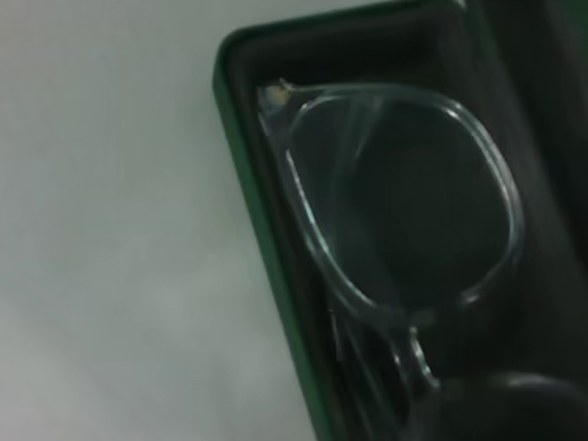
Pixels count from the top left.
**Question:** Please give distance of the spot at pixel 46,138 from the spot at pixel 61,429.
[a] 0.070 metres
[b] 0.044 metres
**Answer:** [a] 0.070 metres

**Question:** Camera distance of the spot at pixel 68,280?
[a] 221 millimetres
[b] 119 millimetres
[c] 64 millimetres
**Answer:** [a] 221 millimetres

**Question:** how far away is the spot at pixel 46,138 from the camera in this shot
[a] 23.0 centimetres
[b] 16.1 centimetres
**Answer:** [a] 23.0 centimetres

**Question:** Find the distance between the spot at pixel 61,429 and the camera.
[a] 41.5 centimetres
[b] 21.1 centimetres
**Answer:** [b] 21.1 centimetres

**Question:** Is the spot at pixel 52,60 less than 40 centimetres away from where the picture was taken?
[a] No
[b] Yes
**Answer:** [b] Yes

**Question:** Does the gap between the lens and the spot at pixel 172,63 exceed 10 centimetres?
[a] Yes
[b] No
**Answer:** [a] Yes

